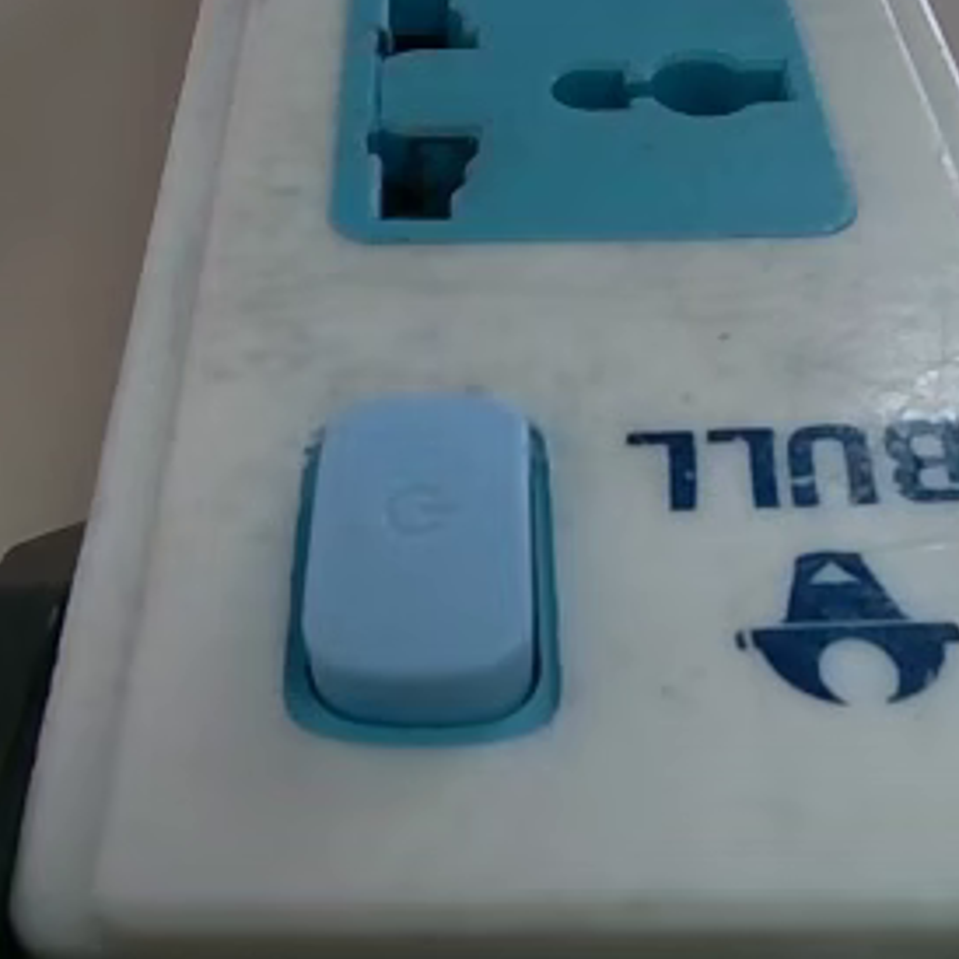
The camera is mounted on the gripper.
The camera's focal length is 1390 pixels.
I'm about to grab the blue button. How wide is it? Tell me briefly. About 0.4 inches, judging by the image.
